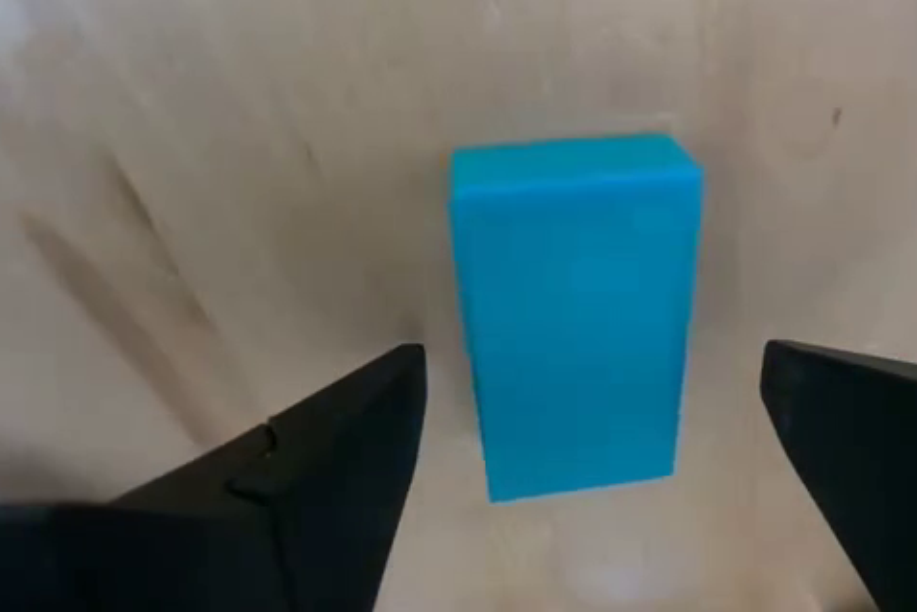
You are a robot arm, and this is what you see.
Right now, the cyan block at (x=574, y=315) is 2.1 centimeters from the gripper tips.
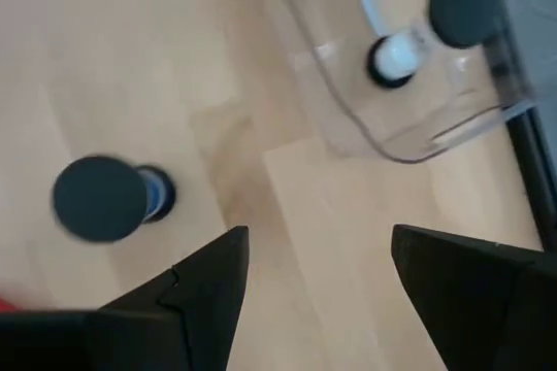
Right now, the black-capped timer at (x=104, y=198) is 12.4 centimeters from the gripper tips.
